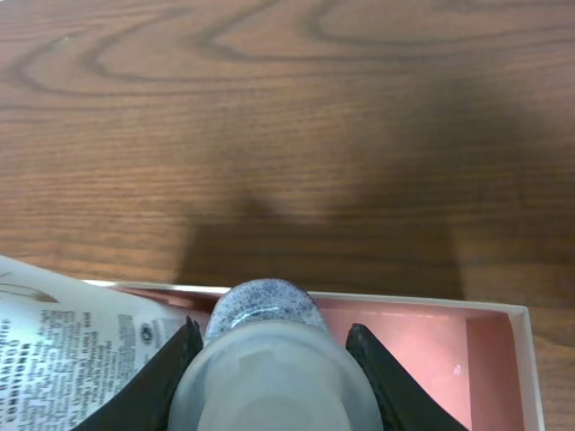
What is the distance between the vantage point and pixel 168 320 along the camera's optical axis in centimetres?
16.1

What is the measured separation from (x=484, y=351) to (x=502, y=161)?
11.9cm

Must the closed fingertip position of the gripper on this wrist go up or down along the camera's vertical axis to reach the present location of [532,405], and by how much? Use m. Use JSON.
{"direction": "down", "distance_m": 0.028}

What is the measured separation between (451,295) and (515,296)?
0.112 feet

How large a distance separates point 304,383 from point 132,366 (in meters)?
0.09

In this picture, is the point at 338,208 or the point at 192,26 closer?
the point at 338,208

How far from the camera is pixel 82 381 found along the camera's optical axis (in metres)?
0.11

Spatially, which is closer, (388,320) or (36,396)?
(36,396)

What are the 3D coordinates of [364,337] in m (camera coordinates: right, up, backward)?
(0.017, -0.027, -0.088)

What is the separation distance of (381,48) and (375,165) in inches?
3.68

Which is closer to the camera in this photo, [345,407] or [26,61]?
[345,407]

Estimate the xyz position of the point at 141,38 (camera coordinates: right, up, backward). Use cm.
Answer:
(-12.9, 15.7, -33.8)

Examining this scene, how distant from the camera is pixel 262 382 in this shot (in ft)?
0.23

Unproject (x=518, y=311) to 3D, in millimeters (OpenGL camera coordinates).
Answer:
(81, -34, -139)

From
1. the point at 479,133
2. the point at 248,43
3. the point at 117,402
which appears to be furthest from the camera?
the point at 248,43

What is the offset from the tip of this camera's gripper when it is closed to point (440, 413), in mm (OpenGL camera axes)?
(27, 4, 35)

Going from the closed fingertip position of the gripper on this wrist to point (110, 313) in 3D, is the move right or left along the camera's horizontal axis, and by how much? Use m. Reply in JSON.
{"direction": "left", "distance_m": 0.057}

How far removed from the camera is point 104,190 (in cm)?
29.9

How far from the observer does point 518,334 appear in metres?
0.14

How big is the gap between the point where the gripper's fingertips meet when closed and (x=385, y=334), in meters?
0.15

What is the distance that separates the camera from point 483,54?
0.880ft

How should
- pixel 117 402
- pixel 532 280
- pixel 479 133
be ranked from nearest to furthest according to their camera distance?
pixel 117 402 < pixel 532 280 < pixel 479 133

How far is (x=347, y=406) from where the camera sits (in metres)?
0.07

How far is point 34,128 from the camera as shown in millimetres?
334

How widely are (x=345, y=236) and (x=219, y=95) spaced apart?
5.92 inches

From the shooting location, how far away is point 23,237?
0.30m

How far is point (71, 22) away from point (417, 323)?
401 millimetres
